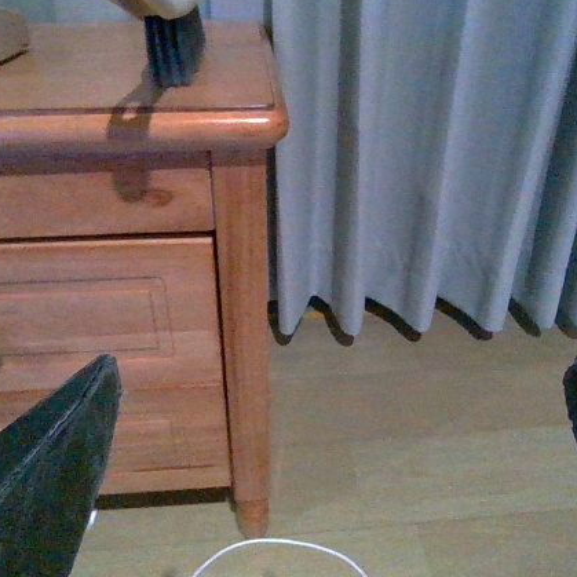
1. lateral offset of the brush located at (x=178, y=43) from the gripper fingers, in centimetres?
10.3 centimetres left
